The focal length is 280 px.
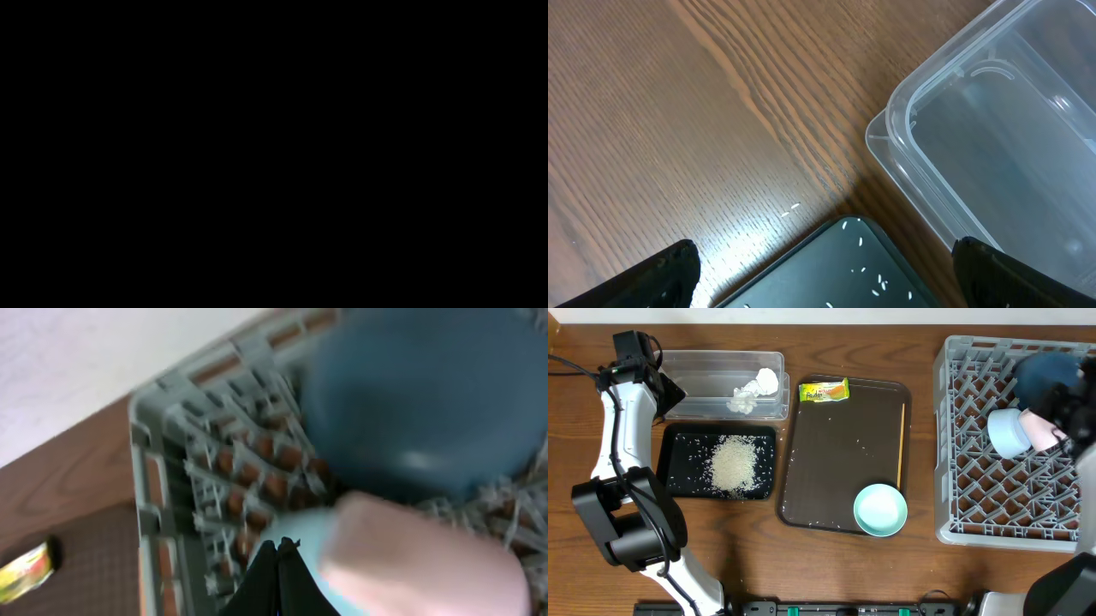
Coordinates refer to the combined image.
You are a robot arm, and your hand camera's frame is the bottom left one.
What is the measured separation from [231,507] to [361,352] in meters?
0.216

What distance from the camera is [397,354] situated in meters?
0.212

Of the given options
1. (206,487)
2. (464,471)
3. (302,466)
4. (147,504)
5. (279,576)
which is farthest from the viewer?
(206,487)

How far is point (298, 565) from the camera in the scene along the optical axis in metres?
0.074

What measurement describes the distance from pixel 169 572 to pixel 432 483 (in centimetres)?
24.6

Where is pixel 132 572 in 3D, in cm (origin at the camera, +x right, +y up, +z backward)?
(-17.9, -14.4, -35.4)

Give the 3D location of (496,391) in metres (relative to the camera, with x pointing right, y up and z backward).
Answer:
(0.152, 0.047, -0.186)

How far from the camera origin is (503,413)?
183 millimetres

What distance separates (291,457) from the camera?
32.4cm

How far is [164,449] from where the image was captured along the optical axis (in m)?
0.325

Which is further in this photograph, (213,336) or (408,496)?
(213,336)

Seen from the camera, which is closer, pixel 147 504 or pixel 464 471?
pixel 464 471

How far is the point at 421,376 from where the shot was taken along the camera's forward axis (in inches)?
7.99

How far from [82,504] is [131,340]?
0.830 feet

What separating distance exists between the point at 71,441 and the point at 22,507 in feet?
0.440

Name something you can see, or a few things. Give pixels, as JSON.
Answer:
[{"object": "bowl", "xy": [301, 538]}]

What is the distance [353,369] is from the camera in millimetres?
222

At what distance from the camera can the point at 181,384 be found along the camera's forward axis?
31.3 cm
